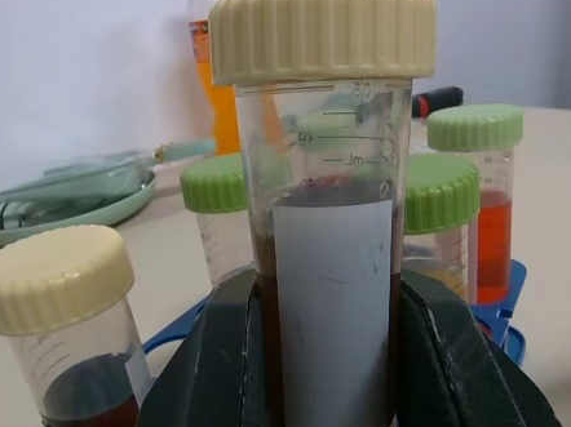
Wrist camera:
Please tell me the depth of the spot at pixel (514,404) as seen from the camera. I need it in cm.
Roughly 6.1 cm.

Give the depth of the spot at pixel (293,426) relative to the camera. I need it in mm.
That's 80 mm.

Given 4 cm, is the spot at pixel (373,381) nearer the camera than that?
no

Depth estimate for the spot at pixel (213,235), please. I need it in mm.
Approximately 172 mm.

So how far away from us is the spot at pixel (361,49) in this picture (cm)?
Estimated at 6.4 cm.

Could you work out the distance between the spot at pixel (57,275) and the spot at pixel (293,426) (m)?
0.060 m

